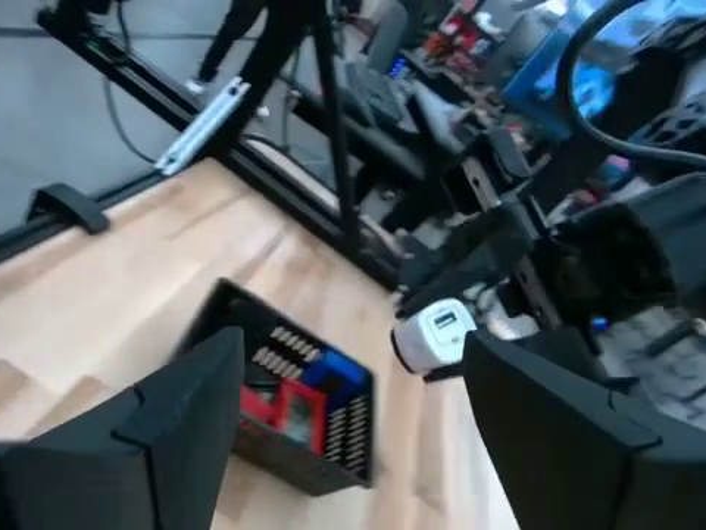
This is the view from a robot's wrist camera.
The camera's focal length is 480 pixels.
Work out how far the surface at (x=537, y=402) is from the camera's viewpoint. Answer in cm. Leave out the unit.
8.0
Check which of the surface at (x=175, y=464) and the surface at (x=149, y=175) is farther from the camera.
surface at (x=149, y=175)
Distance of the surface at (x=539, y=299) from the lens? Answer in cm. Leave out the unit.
27.7
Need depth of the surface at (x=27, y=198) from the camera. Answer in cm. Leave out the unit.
146.9
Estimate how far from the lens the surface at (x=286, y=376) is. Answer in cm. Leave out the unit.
39.0
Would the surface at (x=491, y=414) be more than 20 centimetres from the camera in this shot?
Nope
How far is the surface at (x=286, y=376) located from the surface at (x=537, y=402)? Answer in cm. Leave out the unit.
32.9
